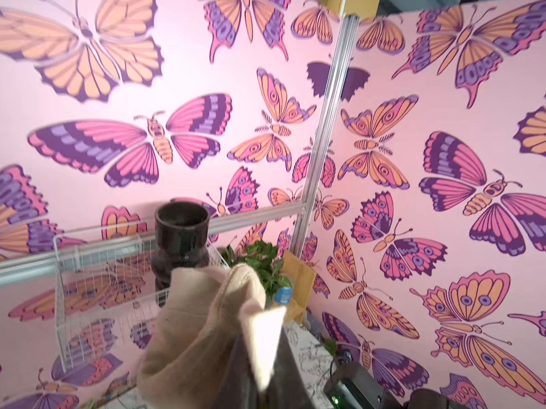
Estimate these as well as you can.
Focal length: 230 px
sensor-to-spot at 260,118 distance ... 60.9 cm
Euclidean distance the spot at 260,118 to the spot at 12,291 ... 60.1 cm
deeper of the spot at 12,291 and the spot at 494,337 ... The spot at 494,337
measured depth of the spot at 132,274 ... 52.2 cm
